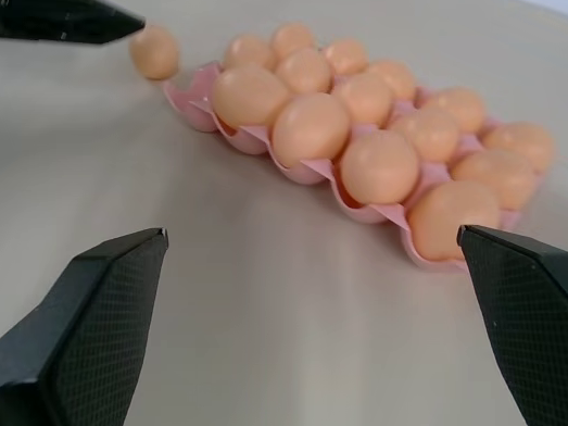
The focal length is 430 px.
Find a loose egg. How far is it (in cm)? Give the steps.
Position in the image: (153, 52)
Edges: (136, 68), (174, 40)
Span in pixels = √((174 - 136)² + (68 - 40)²) = 47 px
Physical span ≈ 3.5 cm
Depth = focal length × physical span / span in pixels = 430 × 3.5 / 47 = 32.0 cm
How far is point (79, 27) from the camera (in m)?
0.241
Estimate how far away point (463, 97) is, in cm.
28.1
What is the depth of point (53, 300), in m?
0.067
